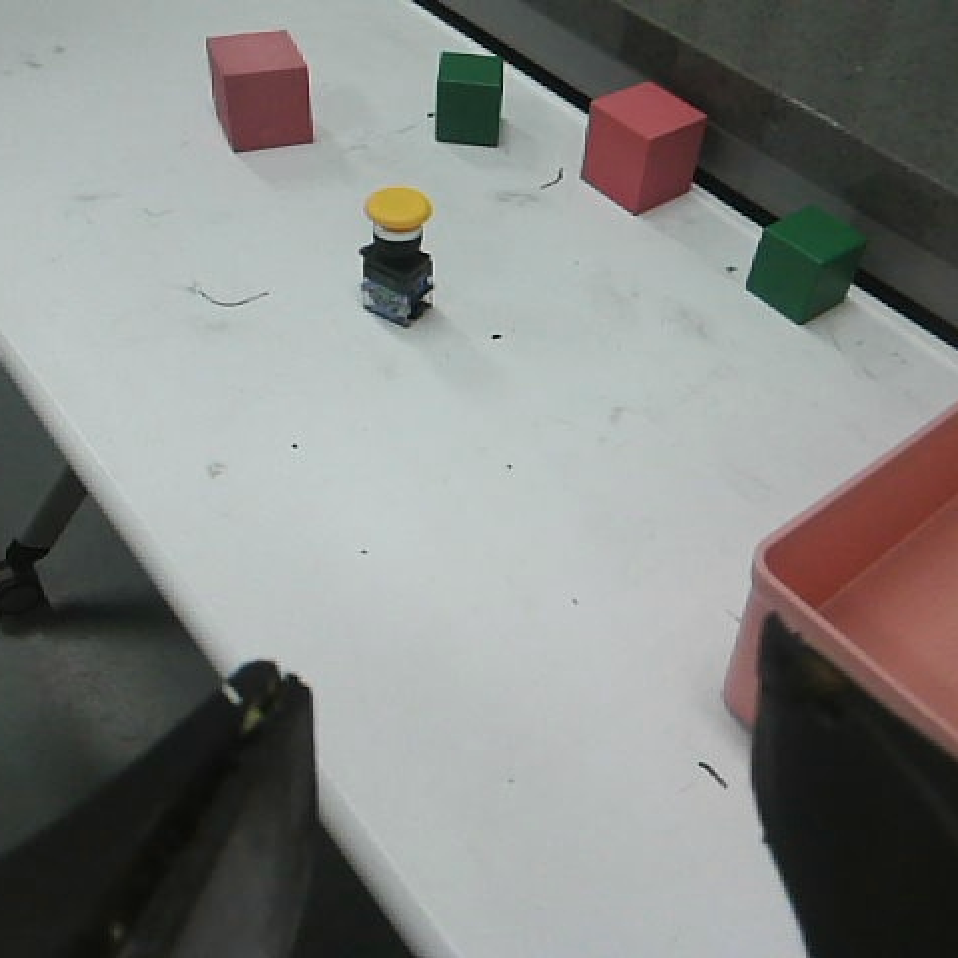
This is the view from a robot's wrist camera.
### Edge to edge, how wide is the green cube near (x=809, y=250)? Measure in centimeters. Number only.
6.4

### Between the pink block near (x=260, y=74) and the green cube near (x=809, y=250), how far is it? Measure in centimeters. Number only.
39.0

